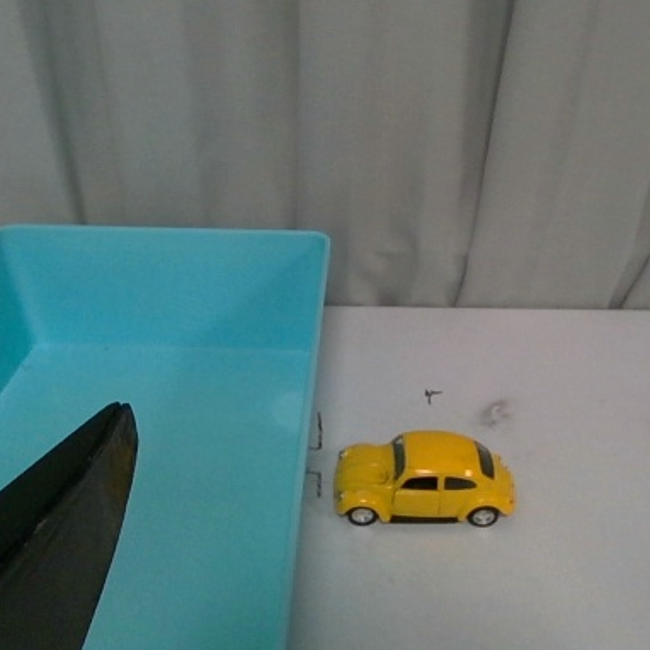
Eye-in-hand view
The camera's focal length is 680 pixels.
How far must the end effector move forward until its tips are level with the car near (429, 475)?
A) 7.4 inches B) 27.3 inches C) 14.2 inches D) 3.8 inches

A

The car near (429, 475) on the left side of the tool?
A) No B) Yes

A

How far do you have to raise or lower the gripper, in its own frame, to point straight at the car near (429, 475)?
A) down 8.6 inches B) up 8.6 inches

A

